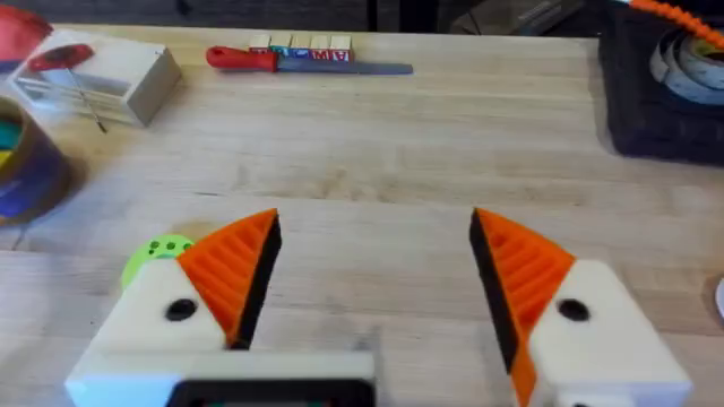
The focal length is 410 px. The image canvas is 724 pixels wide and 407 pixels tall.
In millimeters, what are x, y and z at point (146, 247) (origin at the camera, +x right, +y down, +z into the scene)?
(-249, 56, 468)

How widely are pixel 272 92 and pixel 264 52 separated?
0.06m

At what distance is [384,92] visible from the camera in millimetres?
604

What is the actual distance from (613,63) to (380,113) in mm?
326

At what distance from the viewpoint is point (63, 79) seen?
57.1 cm

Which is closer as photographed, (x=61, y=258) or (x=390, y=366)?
(x=390, y=366)

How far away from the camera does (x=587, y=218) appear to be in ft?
1.62

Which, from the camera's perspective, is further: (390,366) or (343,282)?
(343,282)

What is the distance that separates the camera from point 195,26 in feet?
6.94

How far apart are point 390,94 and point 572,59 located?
286 mm

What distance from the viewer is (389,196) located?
1.693 ft

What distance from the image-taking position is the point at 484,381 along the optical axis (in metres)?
0.41

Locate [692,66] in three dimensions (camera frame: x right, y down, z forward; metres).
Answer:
(0.388, -0.157, 0.492)

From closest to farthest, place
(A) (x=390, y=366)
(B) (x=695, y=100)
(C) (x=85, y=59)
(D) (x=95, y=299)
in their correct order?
(A) (x=390, y=366) → (D) (x=95, y=299) → (B) (x=695, y=100) → (C) (x=85, y=59)

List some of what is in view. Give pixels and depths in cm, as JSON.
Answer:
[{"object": "bucket", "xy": [23, 158], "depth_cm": 45.6}, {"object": "black tray", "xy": [632, 107], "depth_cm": 50.4}, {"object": "white box", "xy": [104, 71], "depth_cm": 56.7}]

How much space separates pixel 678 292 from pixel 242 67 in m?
0.63

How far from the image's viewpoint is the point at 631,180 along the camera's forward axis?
52.0 cm

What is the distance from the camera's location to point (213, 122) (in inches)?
22.97
